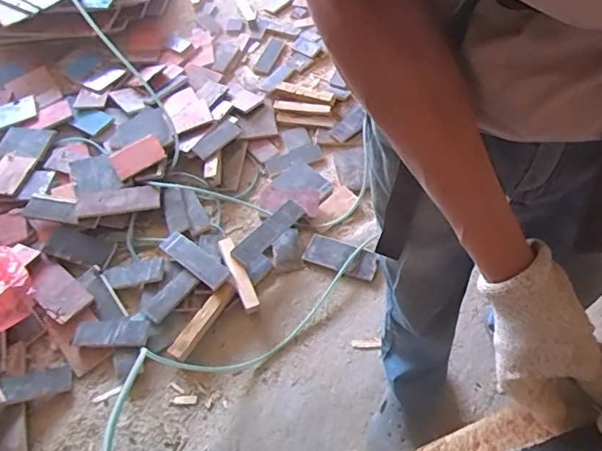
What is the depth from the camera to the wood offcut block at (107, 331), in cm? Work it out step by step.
Edges: (74, 332), (150, 332)
Real span across the view ~ 18.4 cm
Span in pixels = 150 - 74 = 76 px
Focal length ~ 510 px
Distance from the camera = focal length * real span / span in pixels = 510 * 18.4 / 76 = 123.5 cm
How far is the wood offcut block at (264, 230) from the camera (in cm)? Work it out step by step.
Edges: (237, 260), (299, 205)
Real span across the view ~ 22.3 cm
Span in pixels = sqrt((299 - 237)**2 + (260 - 205)**2) = 83 px
Distance from the camera = focal length * real span / span in pixels = 510 * 22.3 / 83 = 137.0 cm
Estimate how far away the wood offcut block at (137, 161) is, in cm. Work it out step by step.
Edges: (113, 170), (161, 144)
Real span across the view ~ 16.0 cm
Span in pixels = sqrt((161 - 113)**2 + (170 - 144)**2) = 55 px
Distance from the camera = focal length * real span / span in pixels = 510 * 16.0 / 55 = 148.4 cm
